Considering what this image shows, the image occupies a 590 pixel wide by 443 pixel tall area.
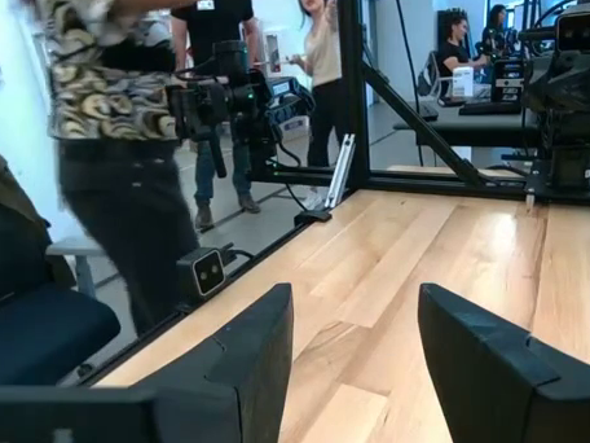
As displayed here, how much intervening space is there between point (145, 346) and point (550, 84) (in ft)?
1.831

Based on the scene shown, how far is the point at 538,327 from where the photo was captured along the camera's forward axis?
37.7 cm

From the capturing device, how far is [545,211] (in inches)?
24.34

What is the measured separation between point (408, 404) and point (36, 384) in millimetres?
1060

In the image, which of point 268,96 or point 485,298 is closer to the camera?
point 485,298

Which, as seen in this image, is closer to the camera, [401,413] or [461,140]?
[401,413]

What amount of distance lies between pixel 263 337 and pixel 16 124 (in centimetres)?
299.3

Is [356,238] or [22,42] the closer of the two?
[356,238]

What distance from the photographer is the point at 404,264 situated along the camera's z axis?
0.520 meters

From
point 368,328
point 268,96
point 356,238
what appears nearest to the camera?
point 368,328

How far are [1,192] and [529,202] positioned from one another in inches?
56.61

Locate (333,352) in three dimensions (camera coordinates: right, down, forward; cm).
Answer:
(3.6, 12.0, 38.2)

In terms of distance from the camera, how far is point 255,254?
1.945 feet

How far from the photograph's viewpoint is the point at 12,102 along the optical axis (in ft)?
8.259

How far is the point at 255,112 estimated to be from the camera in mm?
905

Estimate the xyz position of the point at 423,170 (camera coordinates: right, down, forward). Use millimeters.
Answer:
(263, -104, 843)

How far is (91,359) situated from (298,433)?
1.164m

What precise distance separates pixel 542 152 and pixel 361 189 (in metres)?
0.331

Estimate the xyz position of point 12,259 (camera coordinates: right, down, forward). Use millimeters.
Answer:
(-861, 117, 1336)

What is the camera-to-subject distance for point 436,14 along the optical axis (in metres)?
4.400

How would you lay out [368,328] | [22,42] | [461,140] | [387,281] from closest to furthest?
[368,328]
[387,281]
[461,140]
[22,42]

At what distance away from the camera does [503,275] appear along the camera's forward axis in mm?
469

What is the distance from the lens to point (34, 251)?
1.389 metres
